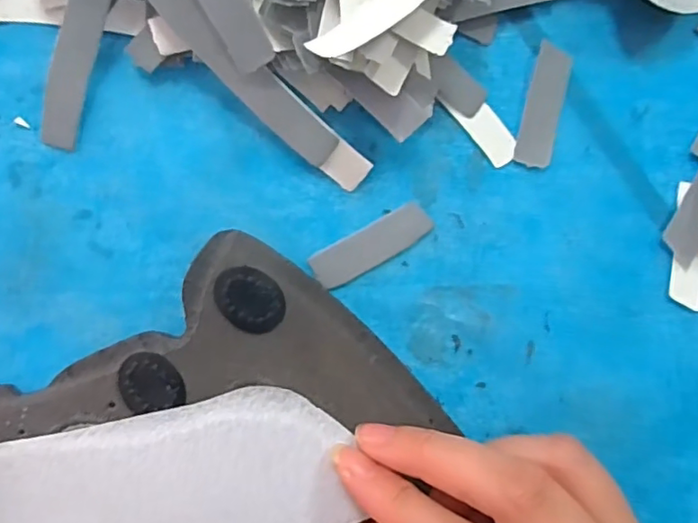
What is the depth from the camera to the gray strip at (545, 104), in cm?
21.2
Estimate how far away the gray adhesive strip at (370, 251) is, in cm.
20.4
